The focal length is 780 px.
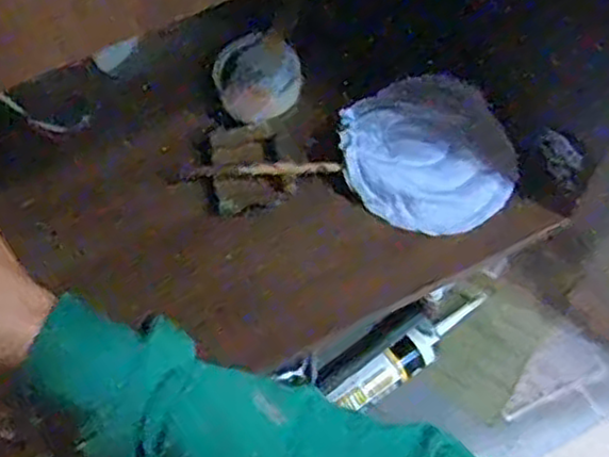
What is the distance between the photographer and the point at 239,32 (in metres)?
0.74

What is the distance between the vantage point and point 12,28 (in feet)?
2.31

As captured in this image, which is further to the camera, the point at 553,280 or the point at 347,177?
the point at 553,280

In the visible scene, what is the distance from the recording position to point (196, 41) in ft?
2.38

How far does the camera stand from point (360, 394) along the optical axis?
0.84m

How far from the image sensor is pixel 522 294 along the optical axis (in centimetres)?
91.2

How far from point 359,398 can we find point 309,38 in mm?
379

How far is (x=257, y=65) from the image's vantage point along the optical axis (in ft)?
2.44

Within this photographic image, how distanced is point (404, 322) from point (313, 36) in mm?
326

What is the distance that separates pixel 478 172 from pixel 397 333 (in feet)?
0.77

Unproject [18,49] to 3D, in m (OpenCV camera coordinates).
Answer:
(-0.265, -0.166, 0.711)

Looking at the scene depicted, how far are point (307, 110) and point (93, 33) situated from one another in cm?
21.8

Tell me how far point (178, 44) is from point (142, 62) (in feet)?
0.13

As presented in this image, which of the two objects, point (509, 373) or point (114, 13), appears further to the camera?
point (509, 373)

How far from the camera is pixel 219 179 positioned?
2.456ft

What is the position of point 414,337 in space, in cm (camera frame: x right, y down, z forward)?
(12.1, 11.9, 86.5)

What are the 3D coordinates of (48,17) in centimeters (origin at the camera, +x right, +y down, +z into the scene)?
(-23.5, -19.4, 70.4)

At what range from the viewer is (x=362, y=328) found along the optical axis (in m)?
0.86

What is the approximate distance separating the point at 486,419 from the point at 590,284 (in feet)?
0.66

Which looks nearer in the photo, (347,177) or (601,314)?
(347,177)

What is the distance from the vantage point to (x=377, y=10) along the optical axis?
71.9 centimetres
